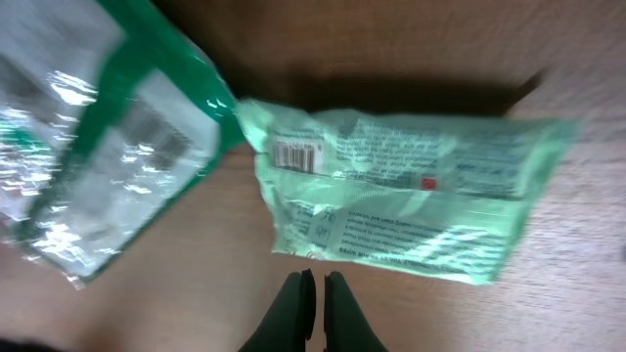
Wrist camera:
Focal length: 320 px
Which direction should the packet at (x=401, y=192) be nudged, left or right, to bring it sideways toward the barcode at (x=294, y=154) in the picture?
Answer: Left
A tight bounding box around the barcode must grow to also include the packet at (x=401, y=192). Which side edge has to be pushed outward, the left or right one?
Answer: Right
Which is more likely to get stuck when fed through a small hole, the barcode or the packet at (x=401, y=192)?
Answer: The packet
